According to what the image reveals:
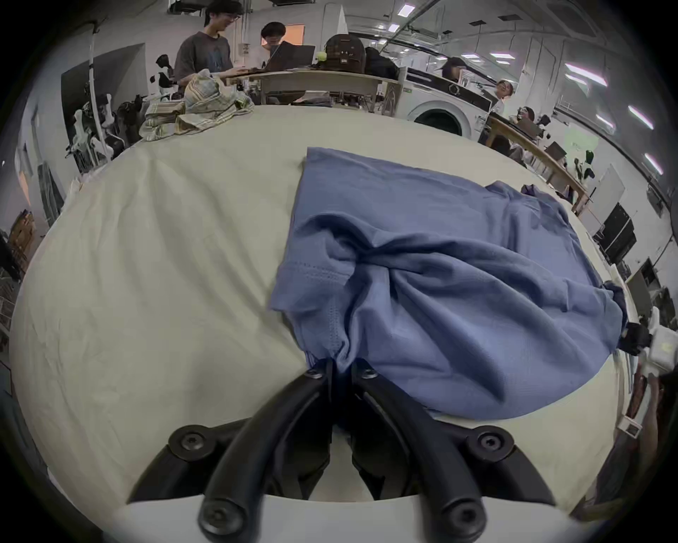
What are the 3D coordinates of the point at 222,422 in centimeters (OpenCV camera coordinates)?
(-7.0, 8.9, 8.4)

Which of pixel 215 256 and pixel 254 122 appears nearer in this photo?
pixel 215 256

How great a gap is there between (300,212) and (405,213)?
9.8 cm

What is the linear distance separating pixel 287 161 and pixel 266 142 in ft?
0.339

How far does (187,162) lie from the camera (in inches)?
9.10

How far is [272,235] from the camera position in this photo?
15.8cm

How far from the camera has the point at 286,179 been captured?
0.211 m

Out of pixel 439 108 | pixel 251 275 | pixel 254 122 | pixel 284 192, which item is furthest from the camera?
pixel 439 108

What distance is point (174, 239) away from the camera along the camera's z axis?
0.144m

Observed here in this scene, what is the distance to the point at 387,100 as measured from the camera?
919 millimetres

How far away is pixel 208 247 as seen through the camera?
0.476ft

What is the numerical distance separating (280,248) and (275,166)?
0.147 metres

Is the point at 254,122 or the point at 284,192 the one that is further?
the point at 254,122

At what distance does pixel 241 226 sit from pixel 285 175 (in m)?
0.096

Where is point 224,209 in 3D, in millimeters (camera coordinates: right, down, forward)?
(-113, -62, 171)

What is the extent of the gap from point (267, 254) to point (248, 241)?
0.91 inches

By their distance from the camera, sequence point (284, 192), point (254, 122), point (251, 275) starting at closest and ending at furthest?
1. point (251, 275)
2. point (284, 192)
3. point (254, 122)

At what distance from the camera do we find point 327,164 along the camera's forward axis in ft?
0.695

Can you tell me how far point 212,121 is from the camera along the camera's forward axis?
364 mm

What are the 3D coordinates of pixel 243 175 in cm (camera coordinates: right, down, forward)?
(-11.7, -11.8, 21.0)

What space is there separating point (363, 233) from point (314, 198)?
0.069 metres

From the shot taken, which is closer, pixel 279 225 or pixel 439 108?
pixel 279 225

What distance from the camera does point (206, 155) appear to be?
248 mm
